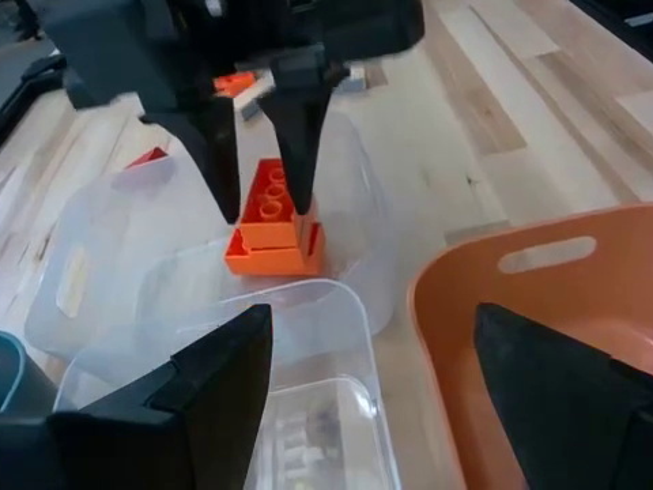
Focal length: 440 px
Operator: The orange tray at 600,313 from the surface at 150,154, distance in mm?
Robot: Approx. 403 mm
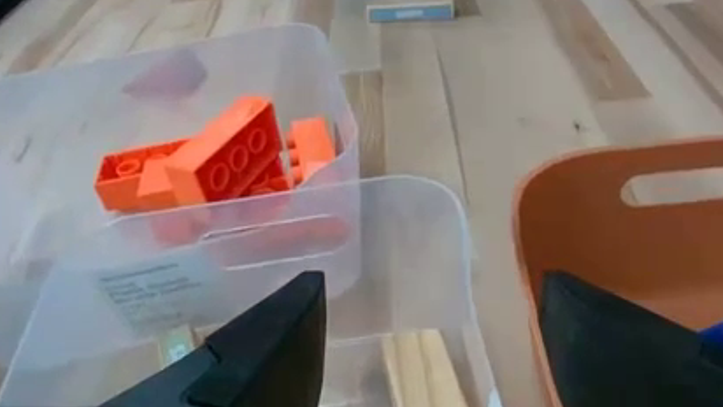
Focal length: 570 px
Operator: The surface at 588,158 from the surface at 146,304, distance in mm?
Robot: Approx. 183 mm
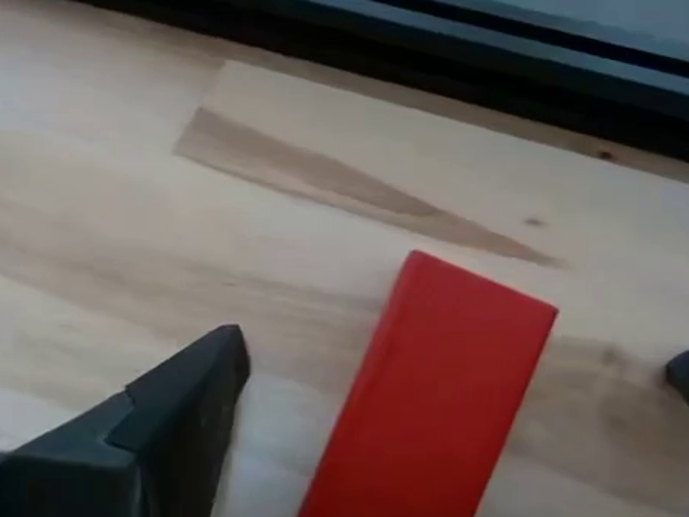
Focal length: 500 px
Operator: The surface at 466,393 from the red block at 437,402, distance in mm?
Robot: Approx. 5 mm
